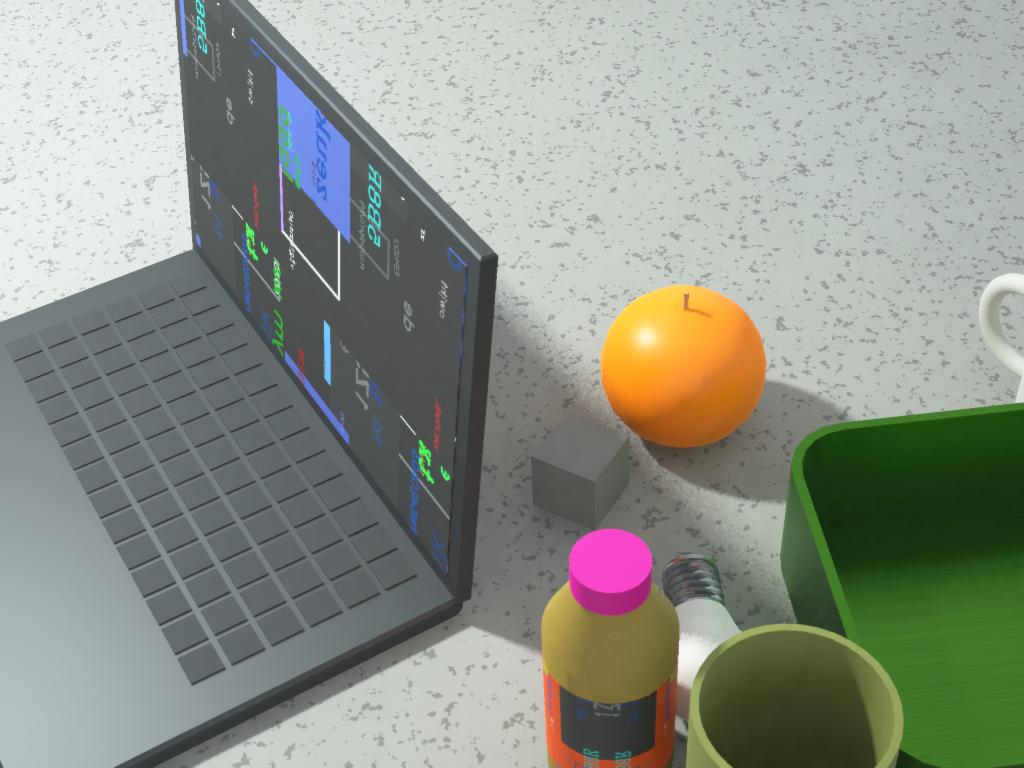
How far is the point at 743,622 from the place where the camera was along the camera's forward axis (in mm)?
689

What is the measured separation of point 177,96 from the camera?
1.024 meters

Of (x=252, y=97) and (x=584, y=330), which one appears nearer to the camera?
(x=252, y=97)

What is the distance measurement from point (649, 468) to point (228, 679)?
0.230 m

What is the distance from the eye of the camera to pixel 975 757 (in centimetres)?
63.0

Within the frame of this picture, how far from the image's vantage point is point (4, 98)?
3.383ft

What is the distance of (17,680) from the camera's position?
66.8 centimetres

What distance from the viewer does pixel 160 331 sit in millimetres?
832

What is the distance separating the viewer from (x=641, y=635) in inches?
22.04

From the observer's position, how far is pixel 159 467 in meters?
0.758

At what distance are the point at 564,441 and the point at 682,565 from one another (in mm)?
92

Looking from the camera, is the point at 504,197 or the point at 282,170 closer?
the point at 282,170

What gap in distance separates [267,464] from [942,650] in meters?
0.329

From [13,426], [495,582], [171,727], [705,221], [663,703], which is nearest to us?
[663,703]

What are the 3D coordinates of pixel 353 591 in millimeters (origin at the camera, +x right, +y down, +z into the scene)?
(-72, 94, 695)

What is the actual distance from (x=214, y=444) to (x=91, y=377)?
8.9 centimetres

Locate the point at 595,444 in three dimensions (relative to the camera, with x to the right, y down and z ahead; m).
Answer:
(0.040, 0.029, 0.726)
